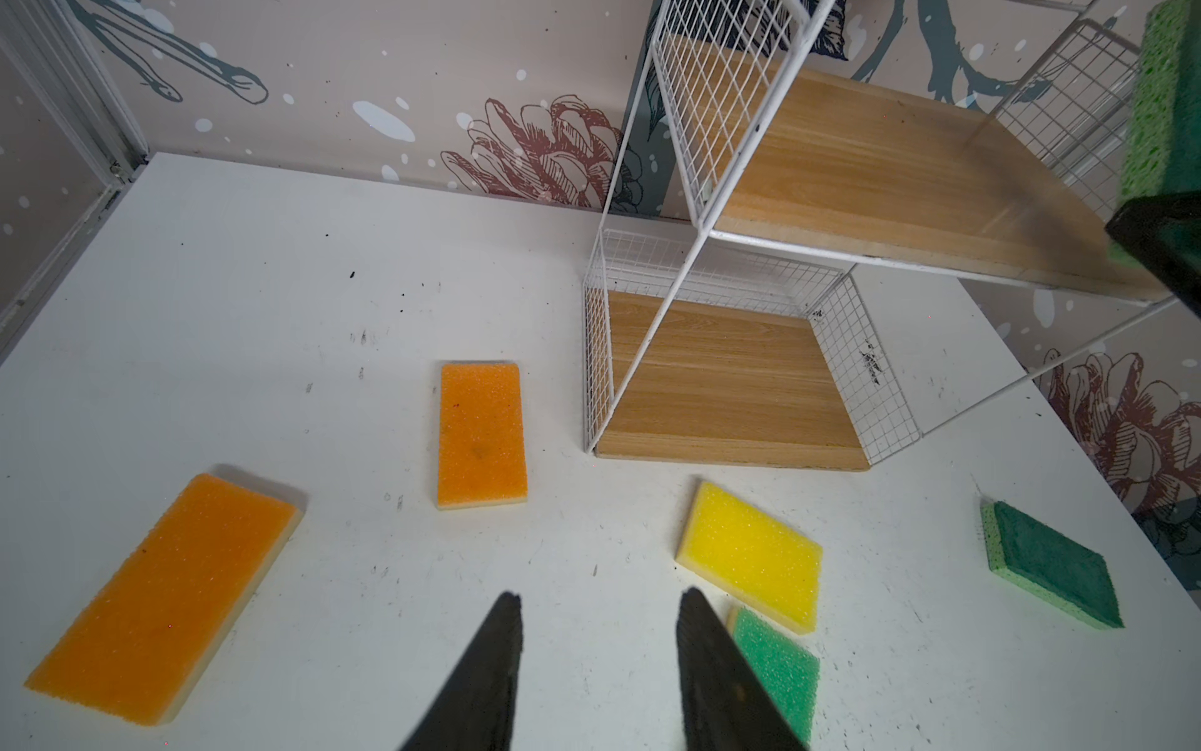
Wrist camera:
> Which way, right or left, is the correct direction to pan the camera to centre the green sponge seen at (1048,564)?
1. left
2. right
2
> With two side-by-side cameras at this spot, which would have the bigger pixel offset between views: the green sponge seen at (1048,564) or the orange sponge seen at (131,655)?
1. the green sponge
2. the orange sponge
2
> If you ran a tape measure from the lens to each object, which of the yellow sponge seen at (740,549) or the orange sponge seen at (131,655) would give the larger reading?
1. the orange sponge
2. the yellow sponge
2
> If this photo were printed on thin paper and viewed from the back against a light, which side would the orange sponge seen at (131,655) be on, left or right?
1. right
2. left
1
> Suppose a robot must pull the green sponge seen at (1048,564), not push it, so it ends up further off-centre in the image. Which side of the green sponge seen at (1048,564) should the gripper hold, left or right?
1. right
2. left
1
